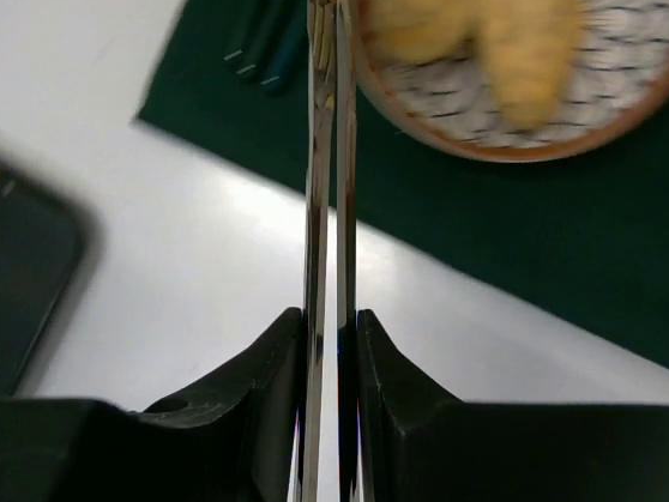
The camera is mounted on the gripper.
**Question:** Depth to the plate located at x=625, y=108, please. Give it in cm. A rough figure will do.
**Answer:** roughly 27 cm

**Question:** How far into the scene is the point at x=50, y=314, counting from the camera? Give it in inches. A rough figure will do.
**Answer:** roughly 15 in

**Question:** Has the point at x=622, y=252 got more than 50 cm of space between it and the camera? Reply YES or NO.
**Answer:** NO

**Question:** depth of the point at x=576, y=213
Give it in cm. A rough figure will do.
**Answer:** roughly 29 cm

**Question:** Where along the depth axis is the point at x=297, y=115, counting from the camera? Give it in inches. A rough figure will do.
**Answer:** roughly 13 in

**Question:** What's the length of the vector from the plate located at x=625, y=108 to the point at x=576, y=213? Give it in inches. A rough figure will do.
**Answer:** roughly 3 in

